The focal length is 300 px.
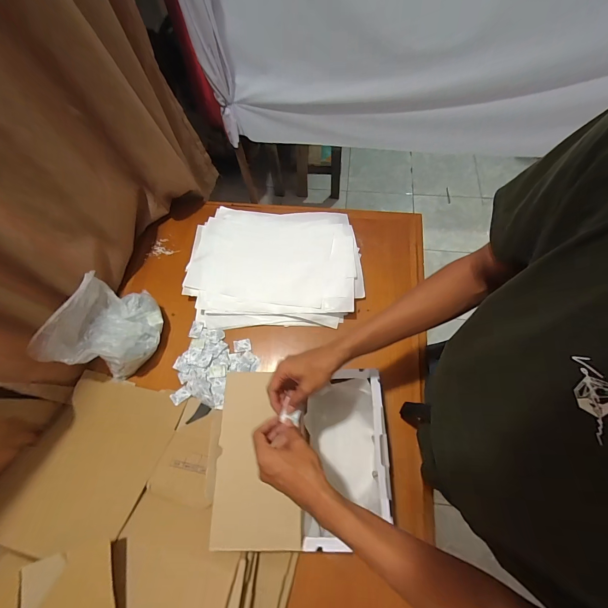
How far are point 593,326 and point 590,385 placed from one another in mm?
53

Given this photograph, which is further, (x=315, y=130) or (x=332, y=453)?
(x=315, y=130)

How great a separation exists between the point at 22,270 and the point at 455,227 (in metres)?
1.913

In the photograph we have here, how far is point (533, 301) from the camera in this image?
0.264 metres

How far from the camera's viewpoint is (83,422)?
63.8 centimetres

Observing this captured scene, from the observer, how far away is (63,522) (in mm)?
514

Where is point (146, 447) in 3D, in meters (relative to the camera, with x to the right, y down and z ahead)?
(-0.320, 0.292, 0.603)

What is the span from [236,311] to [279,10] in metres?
0.745

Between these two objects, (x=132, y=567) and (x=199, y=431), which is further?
(x=199, y=431)

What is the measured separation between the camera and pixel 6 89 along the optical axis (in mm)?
446

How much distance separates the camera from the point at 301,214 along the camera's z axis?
0.823 metres

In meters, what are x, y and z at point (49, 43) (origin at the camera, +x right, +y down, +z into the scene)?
(-0.392, -0.402, 0.458)

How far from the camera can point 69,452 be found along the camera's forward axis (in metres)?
0.598

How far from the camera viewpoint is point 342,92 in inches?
36.03

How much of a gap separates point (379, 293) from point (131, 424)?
629 millimetres

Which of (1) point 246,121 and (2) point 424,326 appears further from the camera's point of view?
(1) point 246,121

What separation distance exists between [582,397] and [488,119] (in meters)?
1.015

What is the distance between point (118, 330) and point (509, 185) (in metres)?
0.743

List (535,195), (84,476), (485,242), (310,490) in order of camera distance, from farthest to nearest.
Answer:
(485,242), (84,476), (310,490), (535,195)

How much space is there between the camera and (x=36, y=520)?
0.517 m

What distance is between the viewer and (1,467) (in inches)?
21.92

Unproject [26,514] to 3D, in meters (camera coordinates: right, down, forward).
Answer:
(-0.487, 0.371, 0.524)

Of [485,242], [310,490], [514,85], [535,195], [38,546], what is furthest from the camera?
[485,242]
